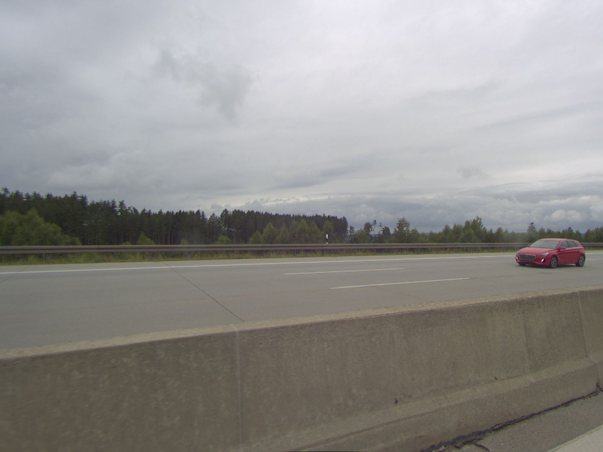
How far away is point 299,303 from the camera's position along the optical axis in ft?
28.4

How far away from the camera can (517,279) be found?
1283 centimetres

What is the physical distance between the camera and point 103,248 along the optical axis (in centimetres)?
1813

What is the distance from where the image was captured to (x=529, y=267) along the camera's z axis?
16.6 metres

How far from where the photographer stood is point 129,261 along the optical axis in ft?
55.0

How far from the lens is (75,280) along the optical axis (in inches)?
455

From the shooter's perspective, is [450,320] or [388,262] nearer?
[450,320]

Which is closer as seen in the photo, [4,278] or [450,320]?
[450,320]

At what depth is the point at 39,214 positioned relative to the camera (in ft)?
157

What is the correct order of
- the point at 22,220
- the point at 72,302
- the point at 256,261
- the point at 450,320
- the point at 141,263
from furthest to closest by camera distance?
the point at 22,220 → the point at 256,261 → the point at 141,263 → the point at 72,302 → the point at 450,320

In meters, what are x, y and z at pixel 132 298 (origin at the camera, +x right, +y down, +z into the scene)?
(-3.94, 1.63, 8.99)

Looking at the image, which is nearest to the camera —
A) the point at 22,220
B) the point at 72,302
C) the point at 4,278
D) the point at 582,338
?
the point at 582,338

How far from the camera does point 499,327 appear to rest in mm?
2996

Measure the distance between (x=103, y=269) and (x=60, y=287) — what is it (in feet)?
13.2

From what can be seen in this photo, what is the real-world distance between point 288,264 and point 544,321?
13742 mm

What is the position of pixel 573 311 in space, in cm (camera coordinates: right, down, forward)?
(266, 81, 345)

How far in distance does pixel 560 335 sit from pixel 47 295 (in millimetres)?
10442

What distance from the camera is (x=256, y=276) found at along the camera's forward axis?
12.9m

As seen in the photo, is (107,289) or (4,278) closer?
(107,289)

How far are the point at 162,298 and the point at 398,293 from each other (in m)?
6.03

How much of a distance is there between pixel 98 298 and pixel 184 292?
6.29 ft

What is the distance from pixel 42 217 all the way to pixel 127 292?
4676cm

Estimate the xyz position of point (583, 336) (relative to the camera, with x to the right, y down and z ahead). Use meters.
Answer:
(2.78, 1.05, 3.47)
